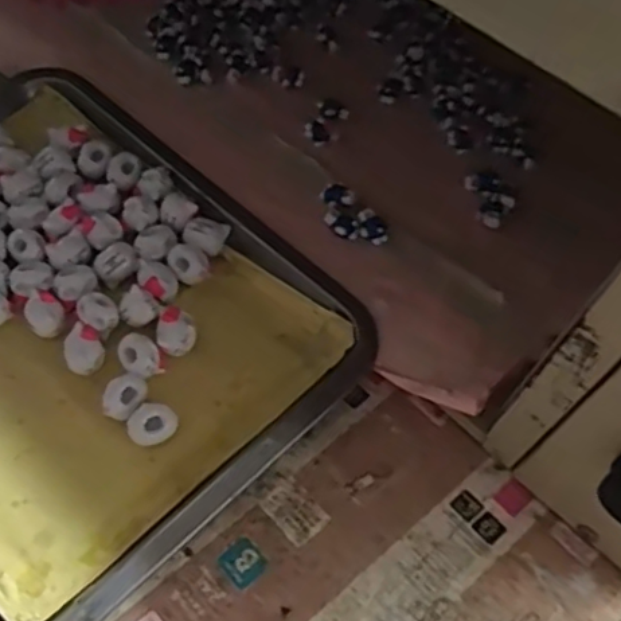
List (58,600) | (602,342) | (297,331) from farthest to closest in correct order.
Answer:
(297,331) > (58,600) > (602,342)

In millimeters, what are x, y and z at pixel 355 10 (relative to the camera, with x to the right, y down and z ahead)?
(30, -213, 557)

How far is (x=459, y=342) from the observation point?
418 mm

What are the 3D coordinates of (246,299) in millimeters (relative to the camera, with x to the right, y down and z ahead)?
(-38, -6, 437)

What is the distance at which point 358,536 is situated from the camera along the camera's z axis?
0.373 meters

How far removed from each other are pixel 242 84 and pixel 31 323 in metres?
0.225

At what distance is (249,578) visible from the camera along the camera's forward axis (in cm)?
35.6

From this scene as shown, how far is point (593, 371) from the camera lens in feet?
1.027

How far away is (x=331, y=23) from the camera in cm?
54.9

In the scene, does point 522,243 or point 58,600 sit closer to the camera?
point 58,600

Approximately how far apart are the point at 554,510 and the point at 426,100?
10.73 inches

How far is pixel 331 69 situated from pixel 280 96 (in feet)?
0.138

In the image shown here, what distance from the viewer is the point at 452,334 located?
0.421m

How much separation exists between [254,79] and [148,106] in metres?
0.075

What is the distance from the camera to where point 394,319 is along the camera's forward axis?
0.422 metres

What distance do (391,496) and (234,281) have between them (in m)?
0.152

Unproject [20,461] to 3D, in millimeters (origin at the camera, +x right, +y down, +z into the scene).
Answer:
(-151, 79, 372)

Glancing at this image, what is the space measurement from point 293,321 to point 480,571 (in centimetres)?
16.2

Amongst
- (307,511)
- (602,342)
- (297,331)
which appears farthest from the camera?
(297,331)

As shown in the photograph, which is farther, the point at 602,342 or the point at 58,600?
the point at 58,600

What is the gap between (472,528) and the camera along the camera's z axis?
1.254 feet

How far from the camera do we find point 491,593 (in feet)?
1.200

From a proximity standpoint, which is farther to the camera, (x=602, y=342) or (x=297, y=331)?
(x=297, y=331)
